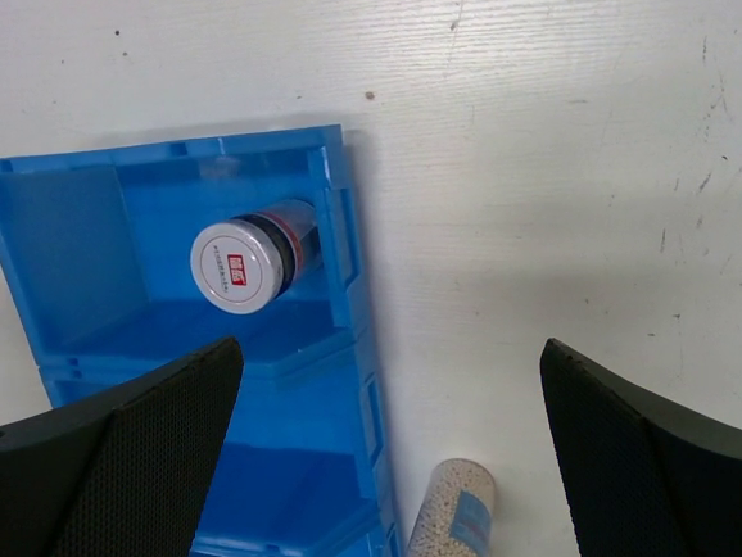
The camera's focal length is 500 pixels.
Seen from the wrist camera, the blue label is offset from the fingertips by 5.3 centimetres right.
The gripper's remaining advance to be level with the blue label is 2.7 centimetres.
